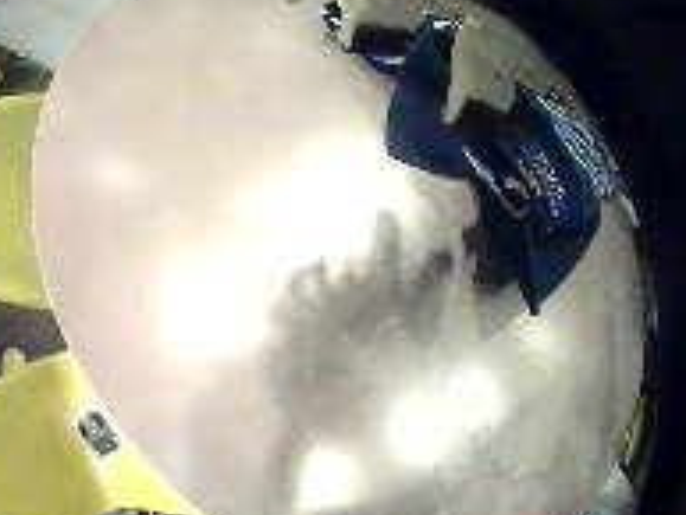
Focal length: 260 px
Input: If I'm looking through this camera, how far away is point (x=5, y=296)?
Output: Approximately 16.5 centimetres.
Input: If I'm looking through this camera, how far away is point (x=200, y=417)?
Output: Approximately 15.1 centimetres.
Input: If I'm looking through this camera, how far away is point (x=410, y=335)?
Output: Approximately 18.3 centimetres.
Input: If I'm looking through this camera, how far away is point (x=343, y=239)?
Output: Approximately 18.7 centimetres.
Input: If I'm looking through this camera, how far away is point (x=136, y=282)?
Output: Approximately 16.3 centimetres.
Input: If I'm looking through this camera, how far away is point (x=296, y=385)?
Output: Approximately 16.6 centimetres.
